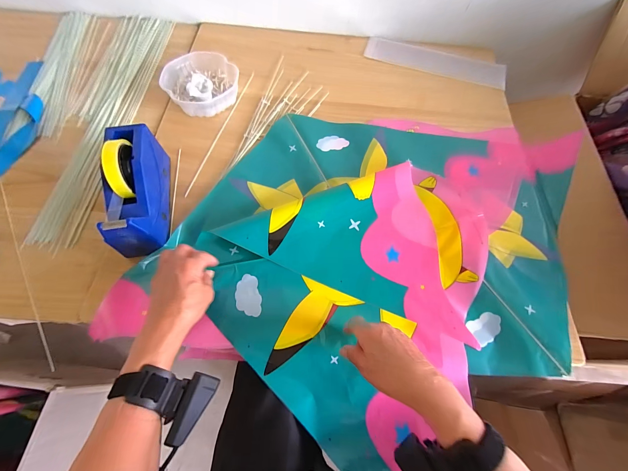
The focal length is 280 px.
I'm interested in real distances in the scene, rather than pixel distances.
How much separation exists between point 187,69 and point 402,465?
31.64 inches

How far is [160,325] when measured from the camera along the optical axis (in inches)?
12.37

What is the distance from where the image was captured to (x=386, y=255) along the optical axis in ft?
1.569

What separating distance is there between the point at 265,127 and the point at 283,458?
57.0 centimetres

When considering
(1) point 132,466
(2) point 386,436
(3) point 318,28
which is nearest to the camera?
(1) point 132,466

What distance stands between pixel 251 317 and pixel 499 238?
0.461 metres

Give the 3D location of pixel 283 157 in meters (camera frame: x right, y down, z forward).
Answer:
(-0.062, -0.156, 0.560)

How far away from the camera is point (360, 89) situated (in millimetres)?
668

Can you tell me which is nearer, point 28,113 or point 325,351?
point 325,351

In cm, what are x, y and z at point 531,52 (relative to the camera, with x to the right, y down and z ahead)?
(56.8, -47.8, 72.5)

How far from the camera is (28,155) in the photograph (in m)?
0.555

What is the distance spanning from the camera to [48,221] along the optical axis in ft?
1.614

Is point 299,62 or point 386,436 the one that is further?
point 299,62

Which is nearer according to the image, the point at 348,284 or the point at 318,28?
the point at 348,284

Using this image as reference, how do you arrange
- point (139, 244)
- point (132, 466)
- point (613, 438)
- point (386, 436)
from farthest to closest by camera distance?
point (613, 438) > point (139, 244) > point (386, 436) > point (132, 466)

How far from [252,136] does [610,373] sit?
1.281 metres

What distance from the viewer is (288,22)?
29.58 inches

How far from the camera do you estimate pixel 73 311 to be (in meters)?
0.439

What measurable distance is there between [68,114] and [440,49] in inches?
35.43

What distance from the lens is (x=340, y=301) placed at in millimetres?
442

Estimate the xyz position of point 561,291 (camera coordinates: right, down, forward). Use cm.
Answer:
(42.1, 9.5, 47.2)

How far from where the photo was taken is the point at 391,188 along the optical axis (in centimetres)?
50.9

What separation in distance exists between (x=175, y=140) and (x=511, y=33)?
2.834 feet
